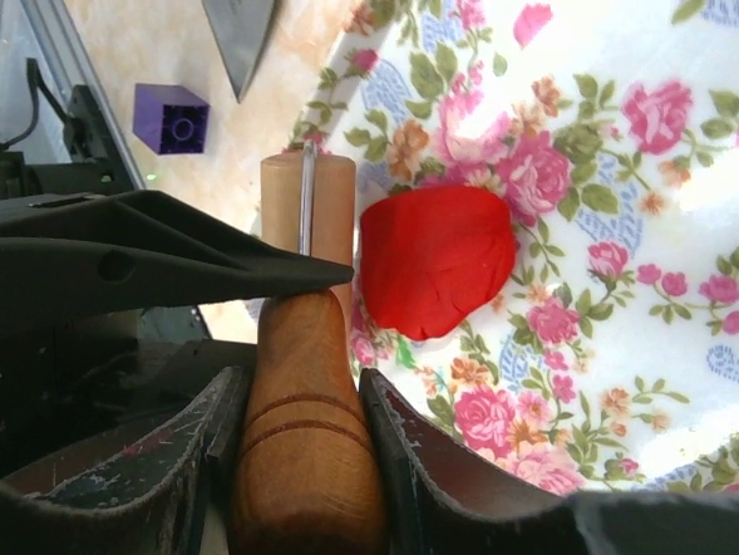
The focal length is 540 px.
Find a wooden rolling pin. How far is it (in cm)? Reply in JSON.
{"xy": [306, 534], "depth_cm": 8.6}
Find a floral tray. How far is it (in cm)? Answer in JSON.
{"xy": [646, 371], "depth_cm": 17.4}
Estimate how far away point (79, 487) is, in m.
0.071
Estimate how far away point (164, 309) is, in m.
0.408
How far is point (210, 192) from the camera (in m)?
0.353
